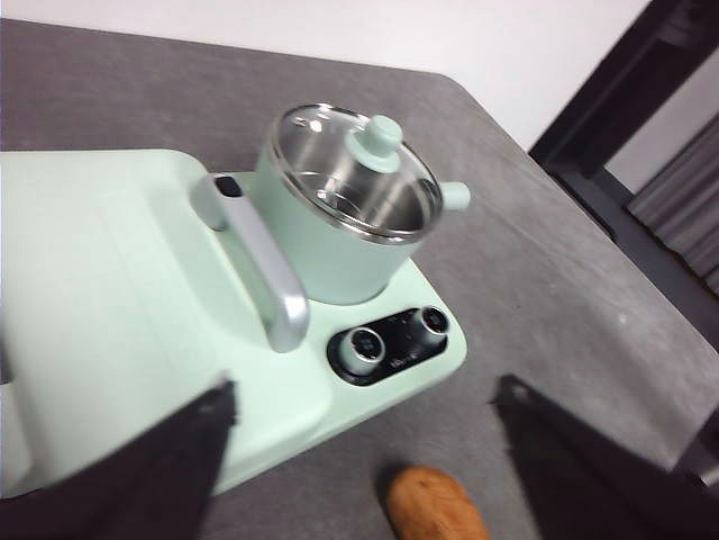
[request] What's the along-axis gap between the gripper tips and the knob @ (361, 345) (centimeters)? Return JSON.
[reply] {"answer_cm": 24.3}
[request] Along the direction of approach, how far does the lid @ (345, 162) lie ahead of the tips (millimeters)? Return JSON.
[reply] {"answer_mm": 307}
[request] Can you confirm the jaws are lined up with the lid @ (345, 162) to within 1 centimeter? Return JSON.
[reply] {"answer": false}
